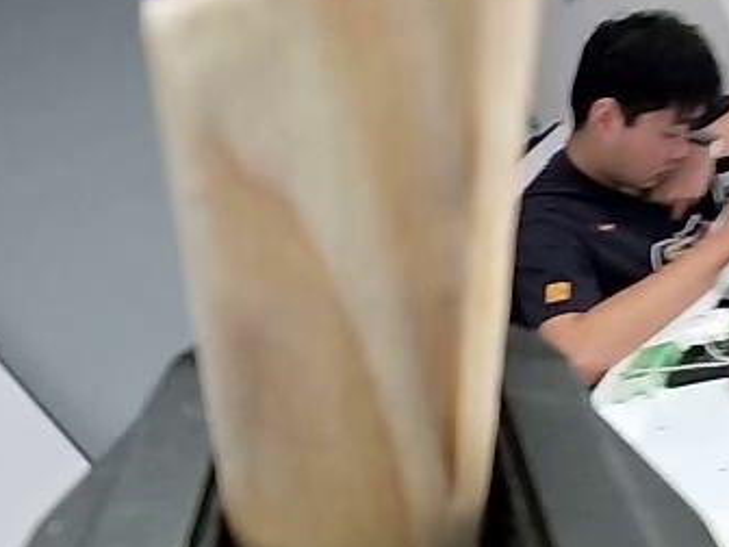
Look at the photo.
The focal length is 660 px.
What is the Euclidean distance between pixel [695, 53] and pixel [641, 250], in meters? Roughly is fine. 0.30 m
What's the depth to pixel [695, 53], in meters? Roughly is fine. 1.00 m
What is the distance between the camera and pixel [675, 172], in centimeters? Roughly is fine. 112 cm
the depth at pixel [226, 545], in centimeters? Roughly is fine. 6 cm
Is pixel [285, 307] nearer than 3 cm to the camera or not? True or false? false
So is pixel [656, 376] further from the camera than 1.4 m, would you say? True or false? false
